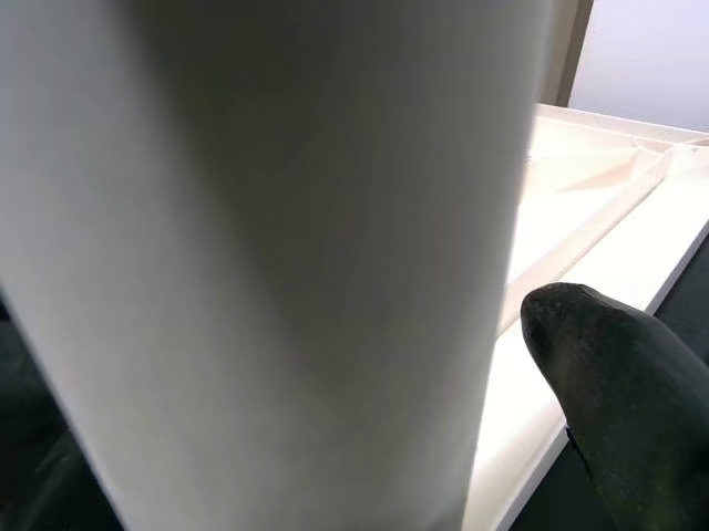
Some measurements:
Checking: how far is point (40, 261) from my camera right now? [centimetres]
5.7 centimetres
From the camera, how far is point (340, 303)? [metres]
0.056 metres
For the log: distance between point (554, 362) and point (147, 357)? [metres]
0.068 metres
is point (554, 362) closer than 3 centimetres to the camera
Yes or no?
No
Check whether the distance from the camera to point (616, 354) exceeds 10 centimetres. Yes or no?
No
